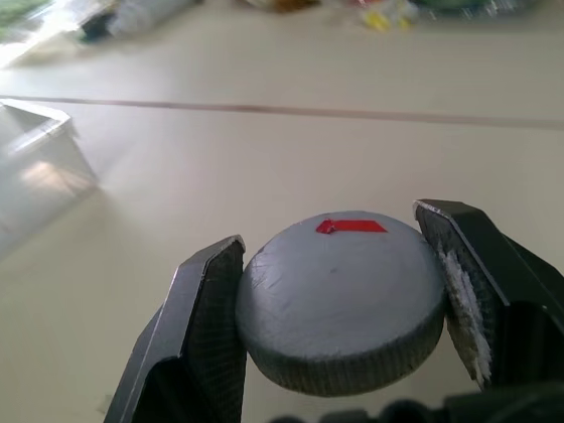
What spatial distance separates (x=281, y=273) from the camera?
86 mm

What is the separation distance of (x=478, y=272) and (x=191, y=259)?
2.24 inches

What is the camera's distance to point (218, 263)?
86mm

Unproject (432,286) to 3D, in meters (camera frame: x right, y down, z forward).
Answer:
(0.030, 0.015, 0.077)

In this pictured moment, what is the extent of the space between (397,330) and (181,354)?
38mm

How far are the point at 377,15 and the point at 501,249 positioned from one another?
28.9 cm

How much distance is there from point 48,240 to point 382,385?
19.6cm

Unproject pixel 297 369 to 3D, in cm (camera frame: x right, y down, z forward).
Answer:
(0.3, 2.9, 7.2)

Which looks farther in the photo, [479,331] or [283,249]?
[283,249]

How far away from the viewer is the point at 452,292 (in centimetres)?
7.7

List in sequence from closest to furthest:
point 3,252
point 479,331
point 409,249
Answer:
1. point 479,331
2. point 409,249
3. point 3,252

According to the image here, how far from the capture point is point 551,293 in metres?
0.060

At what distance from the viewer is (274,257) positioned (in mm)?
91

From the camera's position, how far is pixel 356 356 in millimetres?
69

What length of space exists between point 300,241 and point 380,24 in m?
0.281

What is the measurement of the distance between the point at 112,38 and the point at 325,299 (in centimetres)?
51.3

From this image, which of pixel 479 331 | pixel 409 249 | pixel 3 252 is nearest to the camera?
pixel 479 331

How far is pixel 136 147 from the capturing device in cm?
25.7

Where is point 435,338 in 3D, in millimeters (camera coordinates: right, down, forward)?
(30, 25, 74)

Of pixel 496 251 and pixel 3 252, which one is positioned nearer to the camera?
pixel 496 251

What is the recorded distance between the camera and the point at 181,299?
0.073m

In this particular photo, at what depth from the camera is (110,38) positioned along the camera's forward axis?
48.3 centimetres

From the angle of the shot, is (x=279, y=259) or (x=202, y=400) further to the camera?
(x=279, y=259)
